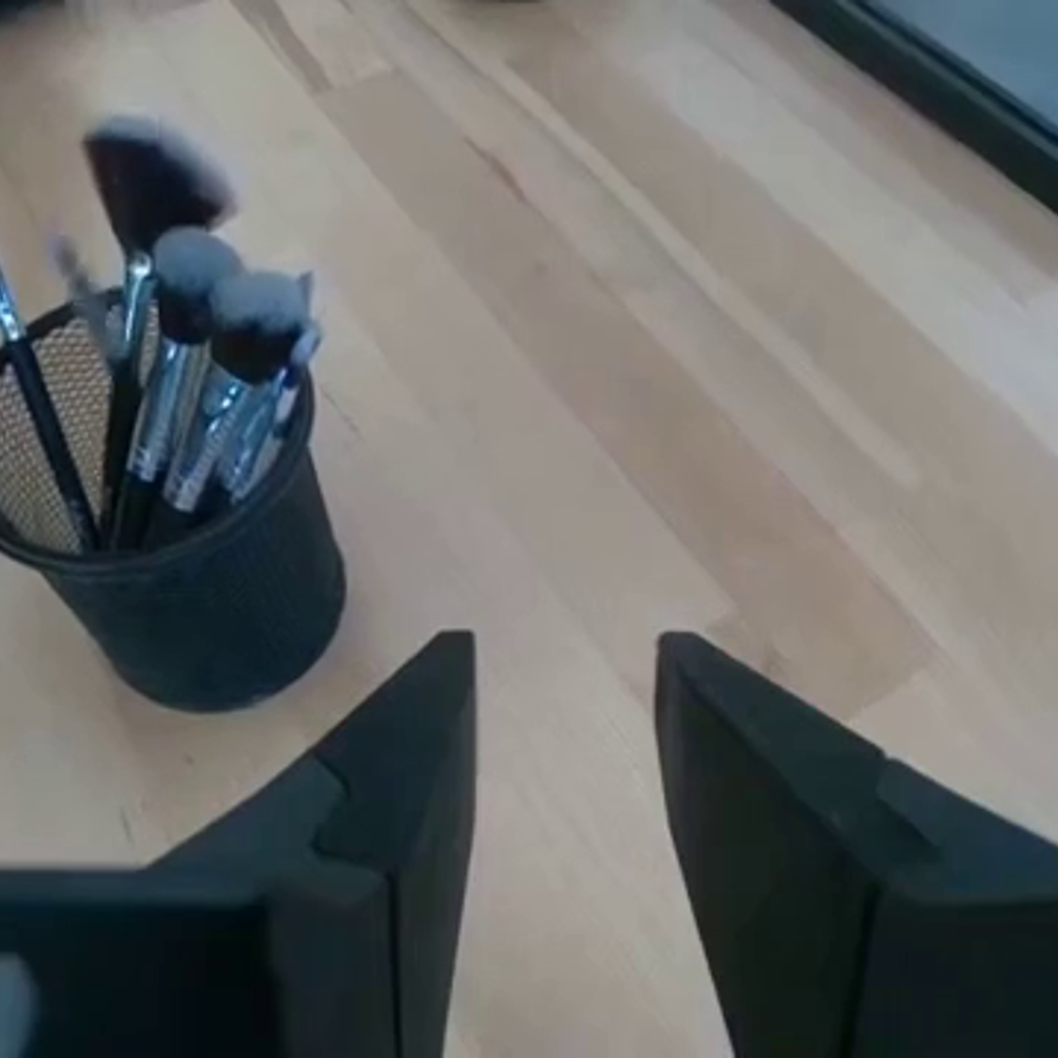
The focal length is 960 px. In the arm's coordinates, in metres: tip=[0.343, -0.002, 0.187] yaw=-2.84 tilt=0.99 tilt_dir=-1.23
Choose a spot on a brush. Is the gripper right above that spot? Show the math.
Brush: at (22, 354)
Going straight down, the gripper lands at: (567, 1003)
Offset right in the picture ≈ -0.140 m
Offset up in the picture ≈ 0.136 m
Picture right, in the arm's axes = (cos(yaw), sin(yaw)) = (cos(-2.84), sin(-2.84)) = (-0.955, -0.297)
Picture up, in the arm's axes = (-sin(yaw), cos(yaw)) = (0.297, -0.955)
Move = offset right · picture right + offset up · picture up = -0.140 · (-0.955, -0.297) + 0.136 · (0.297, -0.955) = (0.174, -0.088) m
New position = tip + move = (0.343, -0.002) + (0.174, -0.088) = (0.517, -0.090) m
Length of the move = √(0.174² + (-0.088)²) = 0.195 m
Lined up (within 0.02 m)? 0.195 ≥ 0.02, so no
